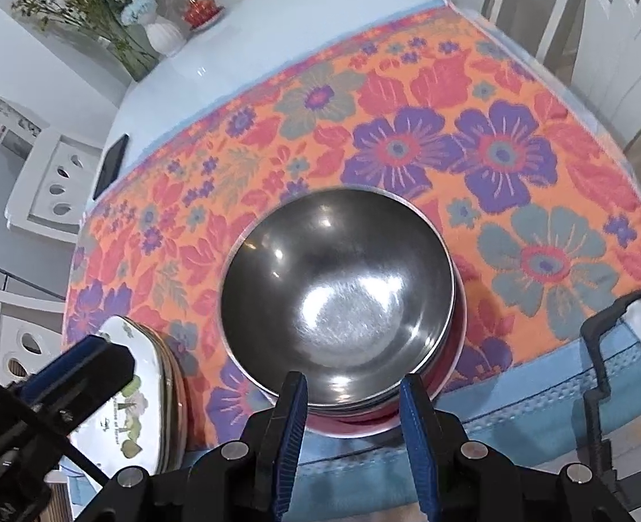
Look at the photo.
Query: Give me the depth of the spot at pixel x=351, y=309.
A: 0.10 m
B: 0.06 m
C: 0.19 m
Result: C
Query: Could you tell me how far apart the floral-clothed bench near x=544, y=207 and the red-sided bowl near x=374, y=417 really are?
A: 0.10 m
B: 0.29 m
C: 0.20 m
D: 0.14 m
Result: C
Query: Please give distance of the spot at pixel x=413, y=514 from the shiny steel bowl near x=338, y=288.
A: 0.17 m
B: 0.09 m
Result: A
